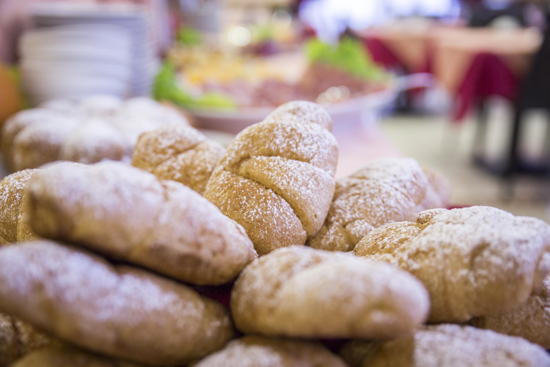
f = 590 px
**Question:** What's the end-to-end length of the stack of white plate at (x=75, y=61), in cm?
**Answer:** around 17.3 centimetres

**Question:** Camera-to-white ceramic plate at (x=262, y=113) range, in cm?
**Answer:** around 94.4 centimetres

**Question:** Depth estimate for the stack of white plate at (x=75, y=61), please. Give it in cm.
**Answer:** around 92.8 centimetres

